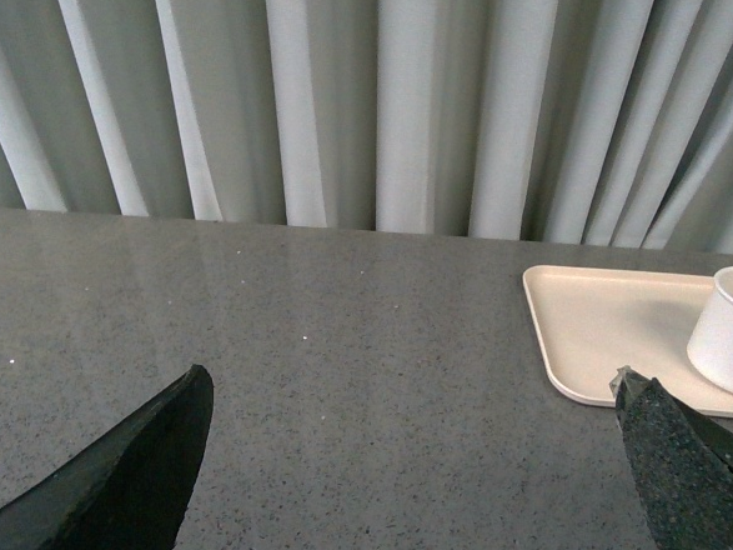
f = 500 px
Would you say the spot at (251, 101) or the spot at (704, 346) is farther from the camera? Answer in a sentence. The spot at (251, 101) sits farther back.
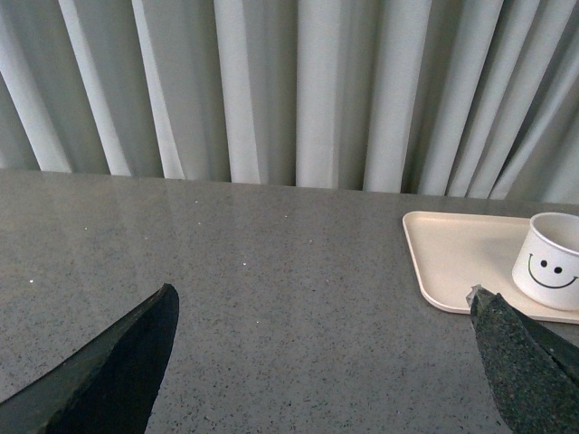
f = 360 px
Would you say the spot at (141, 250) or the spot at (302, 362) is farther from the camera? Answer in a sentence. The spot at (141, 250) sits farther back.
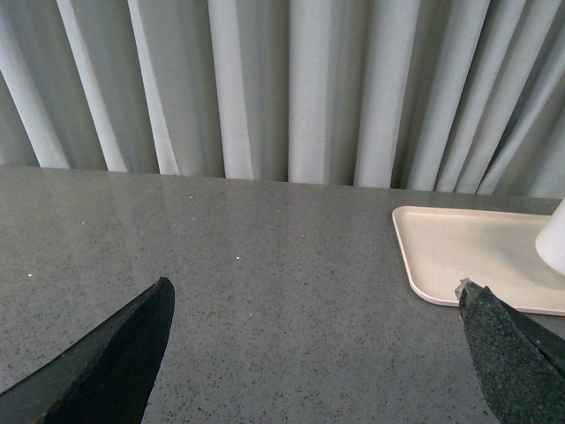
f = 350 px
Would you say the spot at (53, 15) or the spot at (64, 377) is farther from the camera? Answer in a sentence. The spot at (53, 15) sits farther back.
